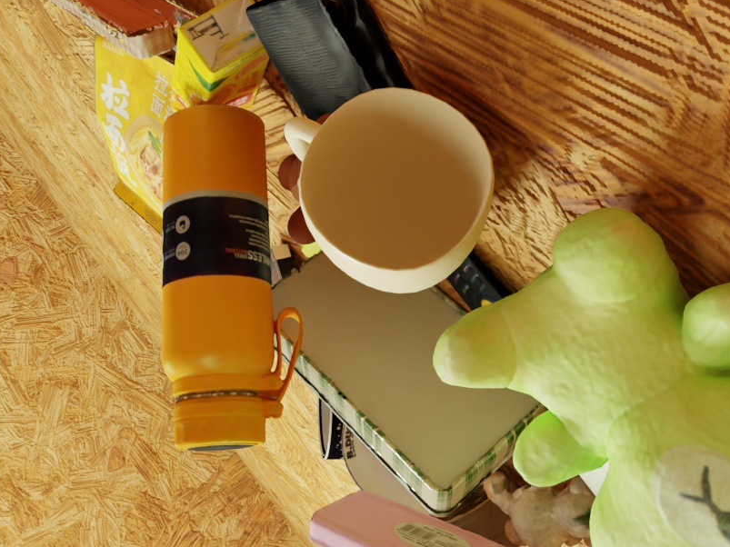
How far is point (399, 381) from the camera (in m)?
0.57
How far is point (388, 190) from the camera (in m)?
0.41
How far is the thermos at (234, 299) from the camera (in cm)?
57.8
